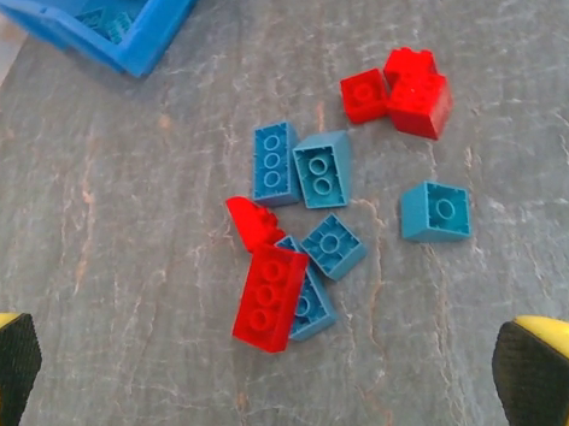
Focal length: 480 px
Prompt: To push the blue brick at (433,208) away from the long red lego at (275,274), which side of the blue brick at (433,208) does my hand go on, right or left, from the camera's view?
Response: left

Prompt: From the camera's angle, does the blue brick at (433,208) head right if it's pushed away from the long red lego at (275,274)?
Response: yes

